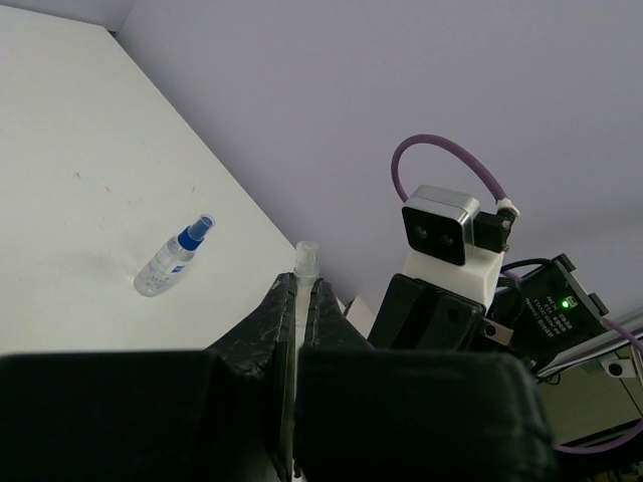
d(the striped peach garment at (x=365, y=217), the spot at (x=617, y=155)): Not in this picture.
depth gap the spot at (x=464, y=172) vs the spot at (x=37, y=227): 253 mm.
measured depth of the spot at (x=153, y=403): 32 mm.
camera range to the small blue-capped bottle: 422 mm.
